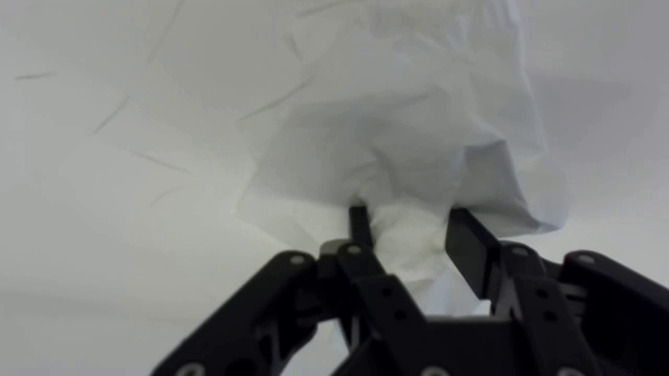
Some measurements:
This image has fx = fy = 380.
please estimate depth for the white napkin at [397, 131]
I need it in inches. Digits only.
6.3

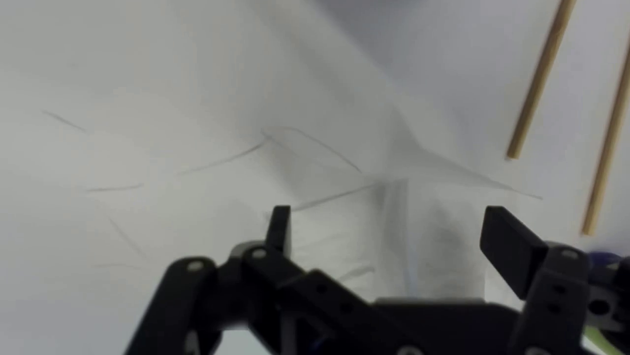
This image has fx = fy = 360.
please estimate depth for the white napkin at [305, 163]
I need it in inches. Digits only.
7.3

